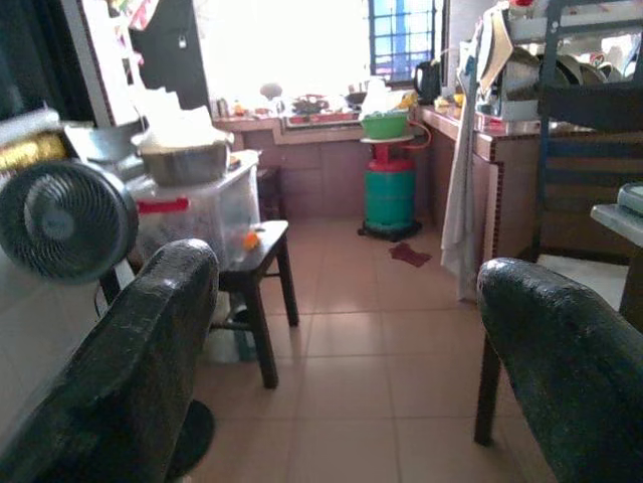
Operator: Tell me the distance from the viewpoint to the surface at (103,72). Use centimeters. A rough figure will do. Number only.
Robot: 121
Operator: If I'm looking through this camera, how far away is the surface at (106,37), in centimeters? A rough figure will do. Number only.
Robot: 123
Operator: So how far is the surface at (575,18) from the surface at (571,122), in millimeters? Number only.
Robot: 275
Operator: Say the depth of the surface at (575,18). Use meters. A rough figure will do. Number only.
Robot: 1.07
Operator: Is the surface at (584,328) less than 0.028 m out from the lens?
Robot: No
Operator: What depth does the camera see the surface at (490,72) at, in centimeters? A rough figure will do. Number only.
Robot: 116
